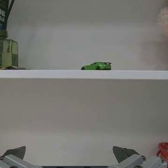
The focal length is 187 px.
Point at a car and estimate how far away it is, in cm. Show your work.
Position in the image: (96, 66)
Opposite edges: (84, 65), (111, 65)
Apparent span = 111 - 84 = 27 px
Physical span ~ 6.9 cm
Depth = focal length * physical span / apparent span = 187 * 6.9 / 27 = 47.8 cm
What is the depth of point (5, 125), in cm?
68.6
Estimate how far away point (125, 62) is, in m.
0.623
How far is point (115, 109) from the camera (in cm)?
64.9
